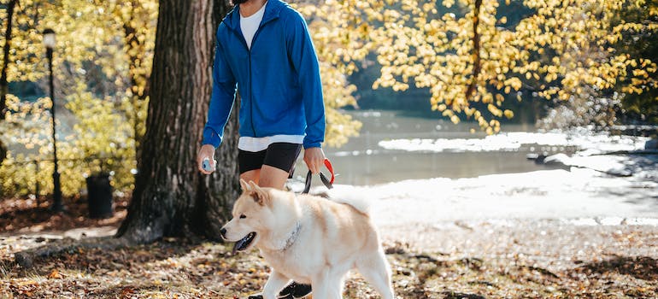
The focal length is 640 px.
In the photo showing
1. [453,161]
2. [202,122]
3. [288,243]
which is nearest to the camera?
[288,243]

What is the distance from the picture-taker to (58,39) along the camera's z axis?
1850cm

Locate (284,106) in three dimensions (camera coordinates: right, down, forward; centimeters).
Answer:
(-27, -27, 398)

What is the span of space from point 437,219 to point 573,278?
305 inches

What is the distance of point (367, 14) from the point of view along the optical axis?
11695mm

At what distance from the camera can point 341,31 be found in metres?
11.4

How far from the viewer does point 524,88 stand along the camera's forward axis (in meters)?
56.1

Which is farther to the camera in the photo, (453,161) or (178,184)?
(453,161)

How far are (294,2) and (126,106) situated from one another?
17.7 ft

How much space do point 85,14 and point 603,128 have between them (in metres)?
29.0

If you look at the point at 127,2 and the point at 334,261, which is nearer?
the point at 334,261

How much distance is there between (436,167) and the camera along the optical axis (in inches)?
1078

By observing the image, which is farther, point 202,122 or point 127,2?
point 127,2

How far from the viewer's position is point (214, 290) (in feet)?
18.9

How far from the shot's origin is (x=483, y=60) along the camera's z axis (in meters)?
11.4

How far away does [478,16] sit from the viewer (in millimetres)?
10633

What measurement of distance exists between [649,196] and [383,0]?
34.5 ft

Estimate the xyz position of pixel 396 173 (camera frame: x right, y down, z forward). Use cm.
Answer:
(277, 100, 2638)

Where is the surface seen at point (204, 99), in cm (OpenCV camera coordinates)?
(-154, -62, 790)

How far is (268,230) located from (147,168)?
193 inches

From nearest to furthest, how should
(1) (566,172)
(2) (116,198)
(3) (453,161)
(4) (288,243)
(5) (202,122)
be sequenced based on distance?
(4) (288,243), (5) (202,122), (2) (116,198), (1) (566,172), (3) (453,161)

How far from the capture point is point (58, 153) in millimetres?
17438

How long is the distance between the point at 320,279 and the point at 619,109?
33060 mm
